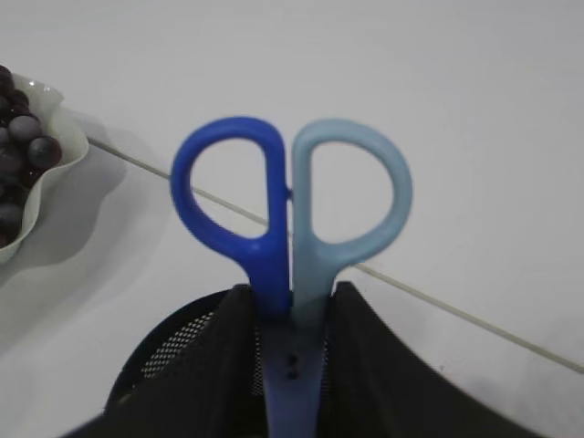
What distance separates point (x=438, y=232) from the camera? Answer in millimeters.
307 mm or so.
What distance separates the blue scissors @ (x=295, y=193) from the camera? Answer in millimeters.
106 mm or so.
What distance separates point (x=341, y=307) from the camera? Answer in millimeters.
101 mm or so.
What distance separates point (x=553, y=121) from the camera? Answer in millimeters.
395 mm or so.
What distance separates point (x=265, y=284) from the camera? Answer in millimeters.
110 mm or so.
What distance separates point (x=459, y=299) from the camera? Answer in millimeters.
271 mm or so.
